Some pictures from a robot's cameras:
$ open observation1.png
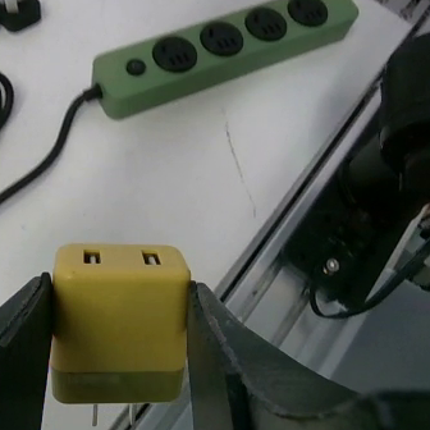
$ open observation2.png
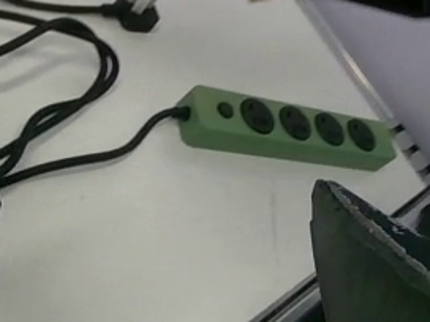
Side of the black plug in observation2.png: left.
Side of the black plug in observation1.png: left.
